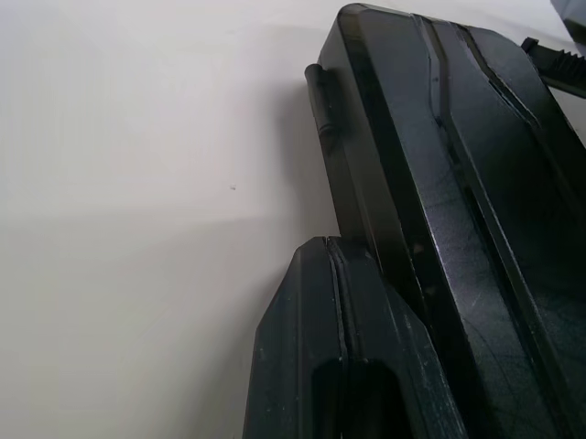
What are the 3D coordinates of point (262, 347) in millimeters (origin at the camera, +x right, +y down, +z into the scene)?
(-5, 21, 60)

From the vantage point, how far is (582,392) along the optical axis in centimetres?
6.5

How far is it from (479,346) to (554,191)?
2.29 inches

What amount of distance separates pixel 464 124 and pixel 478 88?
0.02 m

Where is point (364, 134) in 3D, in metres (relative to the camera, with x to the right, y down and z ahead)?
(0.018, -0.023, 0.092)

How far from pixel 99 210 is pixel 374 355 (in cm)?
7.6

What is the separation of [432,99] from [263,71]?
0.07m

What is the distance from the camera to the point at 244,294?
3.56 inches

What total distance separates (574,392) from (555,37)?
0.833 ft

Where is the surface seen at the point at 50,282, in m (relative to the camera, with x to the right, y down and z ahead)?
(-0.056, 0.014, 0.081)

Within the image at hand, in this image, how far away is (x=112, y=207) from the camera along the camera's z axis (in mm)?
93

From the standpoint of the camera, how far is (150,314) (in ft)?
0.27

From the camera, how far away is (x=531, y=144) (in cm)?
10.6

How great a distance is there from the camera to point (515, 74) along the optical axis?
0.12 meters

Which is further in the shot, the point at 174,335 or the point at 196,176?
the point at 196,176

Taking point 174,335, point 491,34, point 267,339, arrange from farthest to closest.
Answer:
point 491,34 → point 174,335 → point 267,339

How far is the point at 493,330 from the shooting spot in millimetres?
68

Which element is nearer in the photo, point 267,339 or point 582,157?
point 267,339

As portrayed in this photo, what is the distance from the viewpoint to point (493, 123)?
0.10 m

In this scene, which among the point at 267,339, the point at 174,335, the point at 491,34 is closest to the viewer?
the point at 267,339

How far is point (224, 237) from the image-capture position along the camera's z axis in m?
0.10

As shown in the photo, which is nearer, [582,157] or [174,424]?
[174,424]
